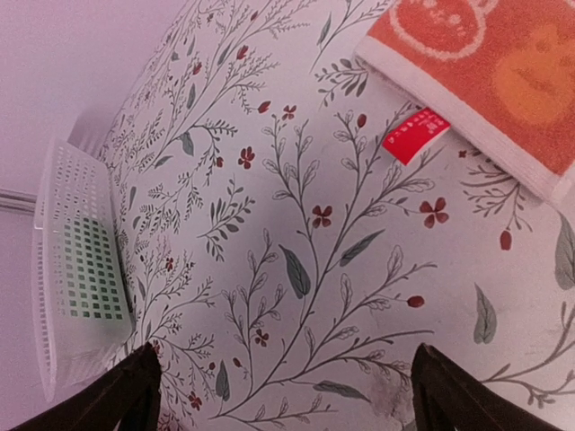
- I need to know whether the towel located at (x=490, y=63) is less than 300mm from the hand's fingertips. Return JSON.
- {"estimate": true}
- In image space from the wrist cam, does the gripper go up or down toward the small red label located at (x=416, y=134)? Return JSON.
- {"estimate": "up"}
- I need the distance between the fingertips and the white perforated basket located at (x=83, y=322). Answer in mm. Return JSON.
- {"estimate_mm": 255}
